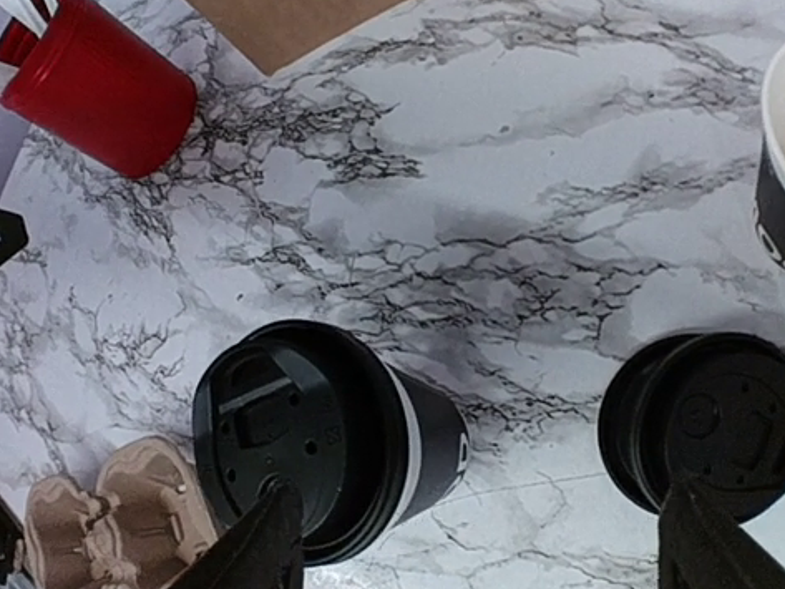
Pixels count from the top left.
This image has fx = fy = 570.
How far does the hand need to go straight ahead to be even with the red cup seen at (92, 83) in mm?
288 mm

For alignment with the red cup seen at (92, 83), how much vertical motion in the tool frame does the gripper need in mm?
up by 33 mm

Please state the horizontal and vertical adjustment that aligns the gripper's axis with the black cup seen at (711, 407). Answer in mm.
right by 99 mm, down by 75 mm

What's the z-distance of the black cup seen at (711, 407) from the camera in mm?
219 mm

